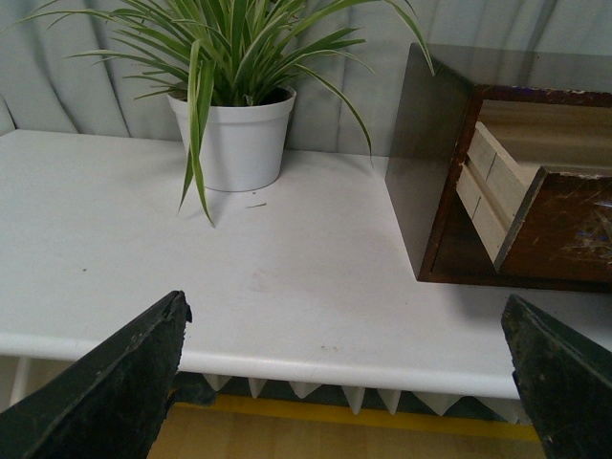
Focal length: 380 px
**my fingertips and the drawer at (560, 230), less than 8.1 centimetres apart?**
No

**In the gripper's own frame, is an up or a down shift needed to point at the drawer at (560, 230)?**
Down

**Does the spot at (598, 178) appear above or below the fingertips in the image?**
Above

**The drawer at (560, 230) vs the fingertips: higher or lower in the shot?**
Higher

